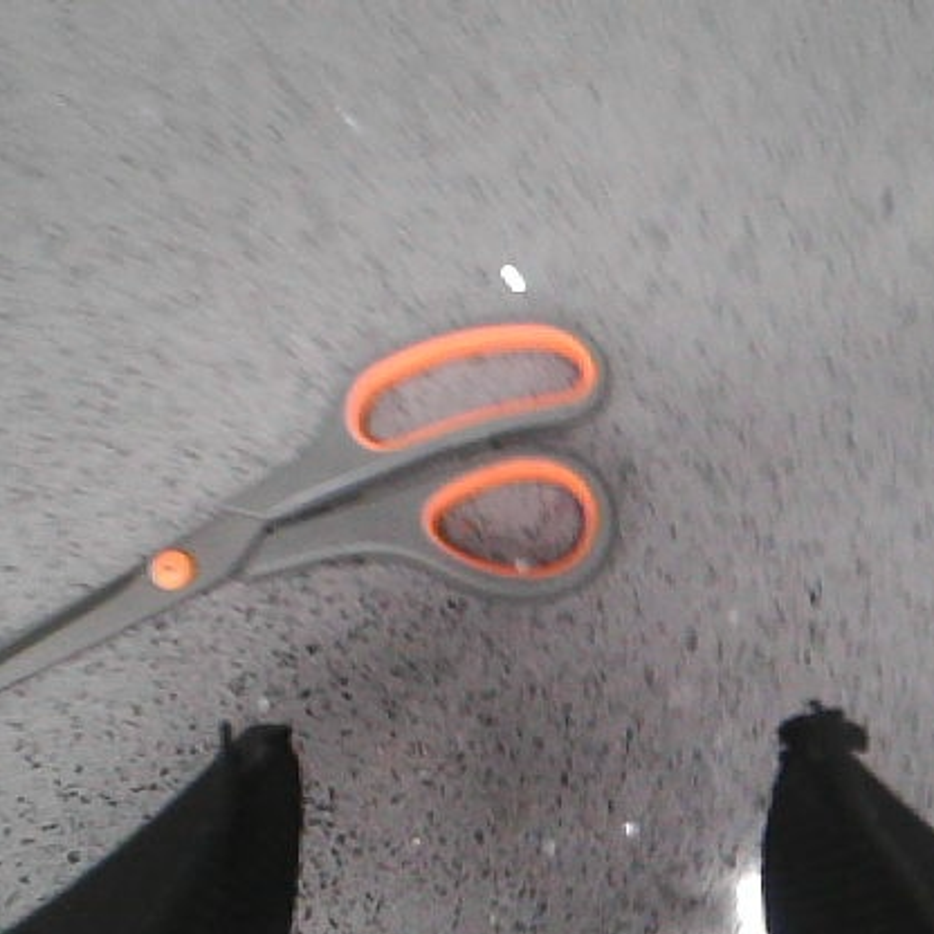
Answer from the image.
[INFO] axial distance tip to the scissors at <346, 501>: 0.17 metres.
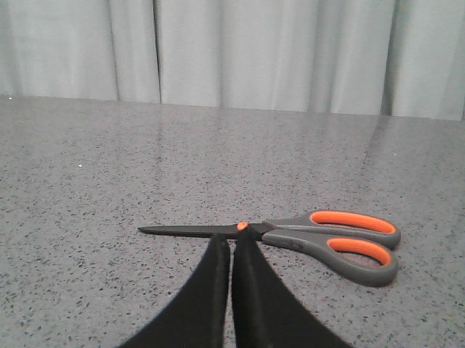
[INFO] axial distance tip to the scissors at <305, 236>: 0.14 metres.
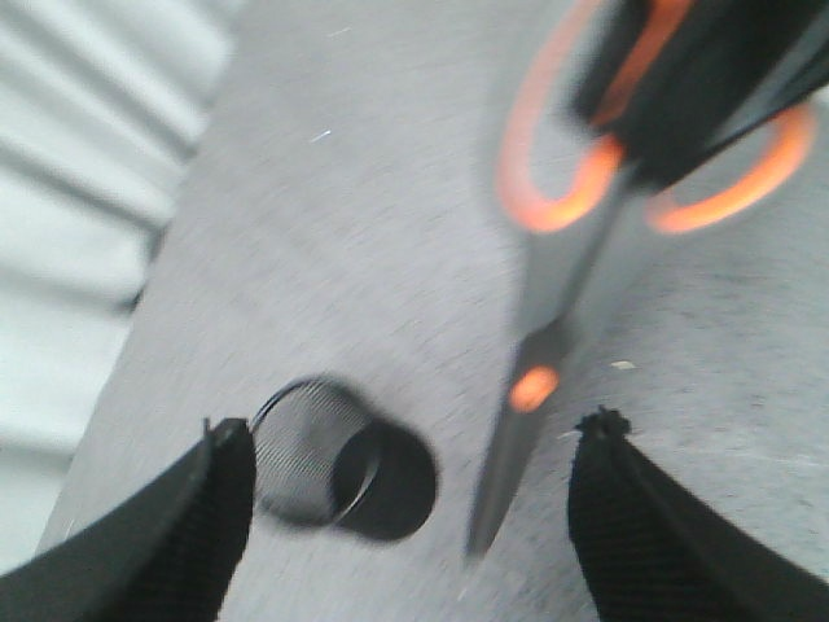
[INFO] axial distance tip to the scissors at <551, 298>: 0.09 metres.
